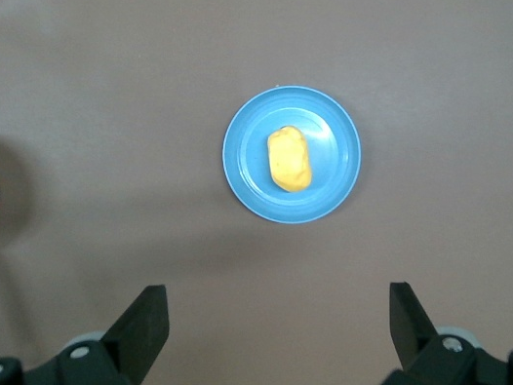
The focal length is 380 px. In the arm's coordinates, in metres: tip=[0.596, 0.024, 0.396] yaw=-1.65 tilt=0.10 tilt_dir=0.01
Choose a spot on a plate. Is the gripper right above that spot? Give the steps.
Plate: at (304, 107)
Where the gripper would land: (296, 191)
Error right in the picture ≈ 0.014 m
Error up in the picture ≈ 0.118 m
Picture right, in the arm's axes = (cos(yaw), sin(yaw)) = (cos(-1.65), sin(-1.65)) = (-0.079, -0.997)
Picture up, in the arm's axes = (-sin(yaw), cos(yaw)) = (0.997, -0.079)
Move = error right × picture right + error up × picture up = 0.014 × (-0.079, -0.997) + 0.118 × (0.997, -0.079) = (0.117, -0.023) m
New position = tip + move = (0.596, 0.024) + (0.117, -0.023) = (0.713, 0.001) m
Distance to move = √(0.117² + (-0.023)²) = 0.119 m
Lined up (within 0.02 m)? 0.119 ≥ 0.02, so no
